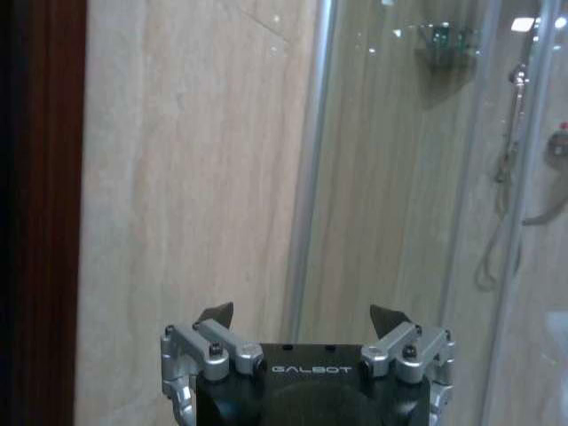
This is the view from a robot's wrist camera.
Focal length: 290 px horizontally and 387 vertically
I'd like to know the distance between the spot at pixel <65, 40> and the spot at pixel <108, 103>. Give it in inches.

distance from the spot at pixel <65, 40> to the spot at pixel <108, 103> is roughly 3.0 inches

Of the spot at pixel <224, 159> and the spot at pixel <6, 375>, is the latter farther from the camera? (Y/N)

N

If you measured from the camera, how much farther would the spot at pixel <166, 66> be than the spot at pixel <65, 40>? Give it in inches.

Behind the spot at pixel <65, 40>, at a greater camera distance, sits the spot at pixel <166, 66>, by 4.3 inches.

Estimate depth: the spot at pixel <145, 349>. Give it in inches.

The range from the camera to the spot at pixel <145, 349> is 21.3 inches.

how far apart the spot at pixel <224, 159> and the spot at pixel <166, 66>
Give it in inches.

The straight-line distance between the spot at pixel <224, 159> and the spot at pixel <166, 66> is 6.6 inches.

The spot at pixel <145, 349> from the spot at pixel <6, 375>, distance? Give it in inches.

Measured in 3D, the distance from the spot at pixel <145, 349> to the spot at pixel <6, 375> is 7.3 inches.

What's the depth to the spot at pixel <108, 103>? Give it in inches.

Looking through the camera, the spot at pixel <108, 103> is about 17.3 inches away.

